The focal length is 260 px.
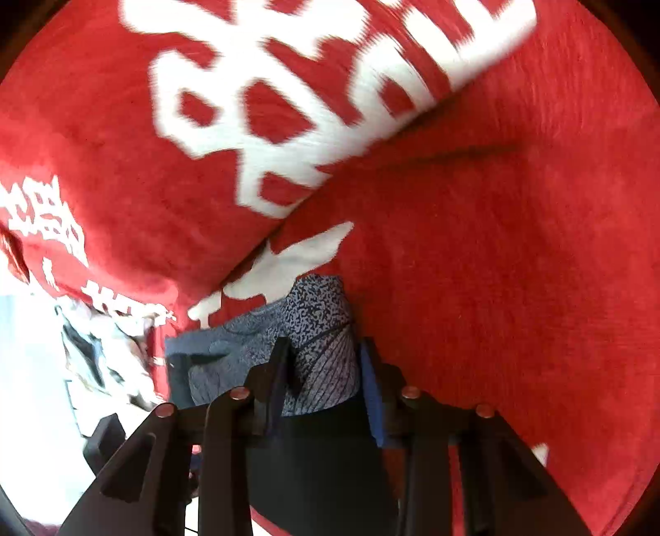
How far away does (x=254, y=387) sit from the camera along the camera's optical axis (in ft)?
0.25

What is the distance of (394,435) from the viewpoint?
0.06 meters

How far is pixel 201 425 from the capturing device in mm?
59

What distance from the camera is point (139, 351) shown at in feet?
2.09

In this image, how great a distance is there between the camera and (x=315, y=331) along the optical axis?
0.357 feet

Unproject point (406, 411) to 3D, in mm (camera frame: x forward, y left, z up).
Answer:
(66, -23, -44)

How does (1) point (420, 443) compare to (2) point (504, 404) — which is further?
(2) point (504, 404)

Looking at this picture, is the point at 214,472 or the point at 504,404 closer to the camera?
the point at 214,472

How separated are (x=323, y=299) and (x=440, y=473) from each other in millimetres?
87

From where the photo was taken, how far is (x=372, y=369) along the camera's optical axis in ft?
0.29

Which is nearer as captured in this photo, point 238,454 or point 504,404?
point 238,454

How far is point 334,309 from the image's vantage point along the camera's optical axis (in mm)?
114

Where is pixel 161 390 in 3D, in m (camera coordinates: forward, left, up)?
(0.633, 0.558, -0.398)

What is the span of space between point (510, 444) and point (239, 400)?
3.30 inches

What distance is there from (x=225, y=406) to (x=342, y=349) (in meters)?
0.06

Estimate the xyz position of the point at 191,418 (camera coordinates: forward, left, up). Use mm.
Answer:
(61, 44, -47)

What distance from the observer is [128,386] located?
0.60 meters

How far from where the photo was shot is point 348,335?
0.362 feet

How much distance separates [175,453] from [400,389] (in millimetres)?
74

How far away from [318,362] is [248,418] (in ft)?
0.14
